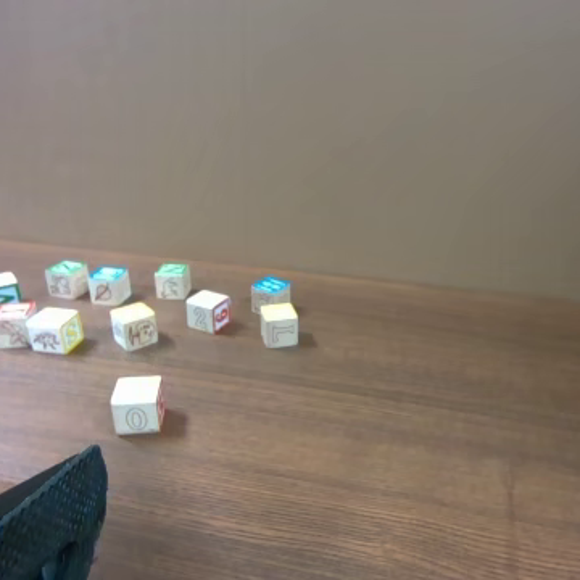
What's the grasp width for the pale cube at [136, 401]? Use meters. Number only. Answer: 0.03
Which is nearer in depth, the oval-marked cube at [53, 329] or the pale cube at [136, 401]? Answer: pale cube
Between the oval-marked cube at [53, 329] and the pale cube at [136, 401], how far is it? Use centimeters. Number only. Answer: 15
